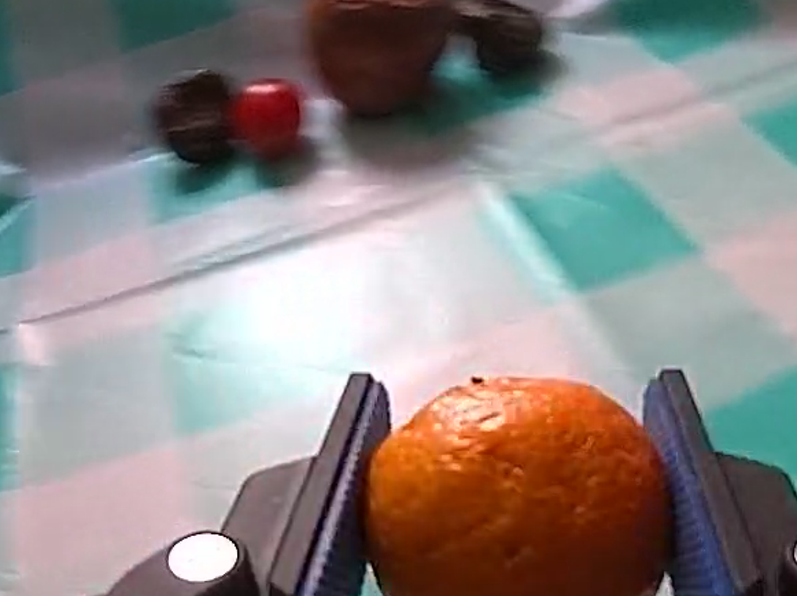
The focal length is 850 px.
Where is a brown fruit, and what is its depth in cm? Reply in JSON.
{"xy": [375, 21], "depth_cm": 33.0}
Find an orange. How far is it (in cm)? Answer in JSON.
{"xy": [520, 498], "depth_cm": 8.9}
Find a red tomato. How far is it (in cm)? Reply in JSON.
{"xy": [268, 108], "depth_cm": 32.9}
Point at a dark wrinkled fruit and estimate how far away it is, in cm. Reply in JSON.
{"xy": [505, 33], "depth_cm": 36.9}
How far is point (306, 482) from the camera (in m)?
0.092
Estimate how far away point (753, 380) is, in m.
0.221
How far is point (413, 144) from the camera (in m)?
0.334
